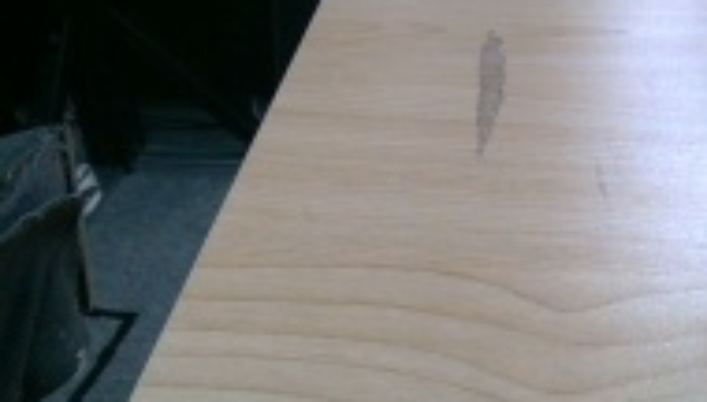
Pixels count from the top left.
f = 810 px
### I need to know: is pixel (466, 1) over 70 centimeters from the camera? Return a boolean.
False

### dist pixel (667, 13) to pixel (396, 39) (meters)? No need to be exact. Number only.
0.11

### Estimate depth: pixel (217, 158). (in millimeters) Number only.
1336

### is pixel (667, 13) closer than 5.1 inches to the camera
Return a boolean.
False

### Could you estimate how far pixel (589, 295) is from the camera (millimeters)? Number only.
185

